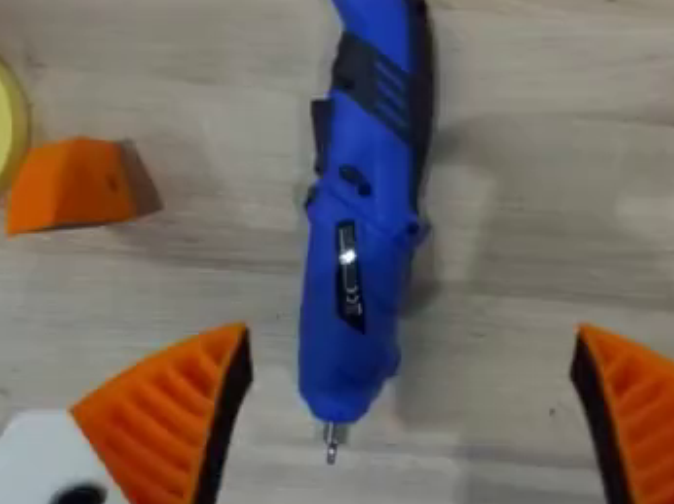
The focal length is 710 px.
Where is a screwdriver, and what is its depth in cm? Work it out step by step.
Pixel: (361, 193)
Edges: (305, 216), (428, 224)
Size in the image = √((428 − 305)² + (224 − 216)²) = 123 px
Actual size ≈ 5.7 cm
Distance from the camera = focal length × actual size / size in the image = 710 × 5.7 / 123 = 32.9 cm
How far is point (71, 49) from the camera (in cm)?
34.9
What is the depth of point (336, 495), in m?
0.383
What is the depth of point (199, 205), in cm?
36.0
